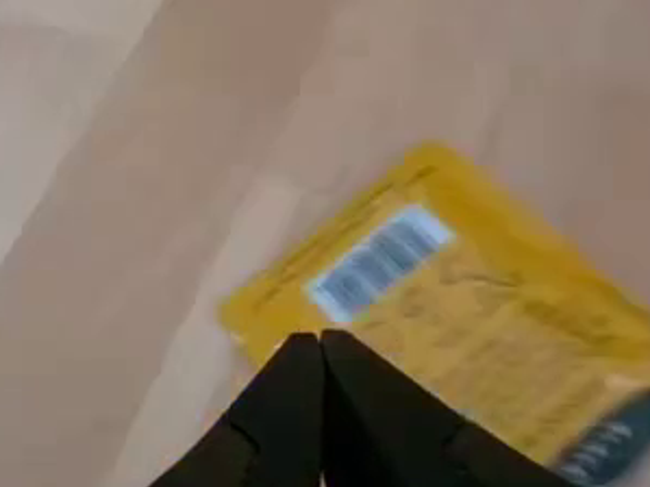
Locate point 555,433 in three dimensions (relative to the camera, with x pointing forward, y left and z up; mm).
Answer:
(138, -43, -36)

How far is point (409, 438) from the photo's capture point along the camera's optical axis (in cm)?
7.3

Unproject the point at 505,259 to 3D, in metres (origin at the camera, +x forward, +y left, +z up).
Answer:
(0.153, -0.037, -0.003)

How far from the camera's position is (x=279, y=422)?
0.243 ft

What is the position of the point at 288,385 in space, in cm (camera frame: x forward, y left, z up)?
(8.5, 0.5, -1.7)

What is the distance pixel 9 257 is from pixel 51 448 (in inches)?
1.89

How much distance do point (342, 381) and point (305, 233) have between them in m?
0.078

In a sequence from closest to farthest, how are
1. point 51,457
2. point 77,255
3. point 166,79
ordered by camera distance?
point 51,457 → point 77,255 → point 166,79

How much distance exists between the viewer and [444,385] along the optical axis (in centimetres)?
14.2

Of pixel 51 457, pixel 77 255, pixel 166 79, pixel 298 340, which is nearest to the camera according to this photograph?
pixel 298 340

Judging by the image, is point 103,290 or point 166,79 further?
point 166,79

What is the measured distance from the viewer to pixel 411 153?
0.168m

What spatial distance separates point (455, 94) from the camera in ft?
0.587

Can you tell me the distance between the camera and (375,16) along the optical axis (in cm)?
19.1

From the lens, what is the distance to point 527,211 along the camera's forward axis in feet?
0.522

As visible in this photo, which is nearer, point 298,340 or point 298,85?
point 298,340

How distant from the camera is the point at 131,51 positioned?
188mm

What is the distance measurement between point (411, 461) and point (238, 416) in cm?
1.9

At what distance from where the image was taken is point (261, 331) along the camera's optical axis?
0.150 meters

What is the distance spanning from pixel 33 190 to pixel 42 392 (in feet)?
0.172

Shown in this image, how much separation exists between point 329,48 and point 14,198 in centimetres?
9.0

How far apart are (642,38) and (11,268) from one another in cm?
16.4

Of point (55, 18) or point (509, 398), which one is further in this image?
point (55, 18)
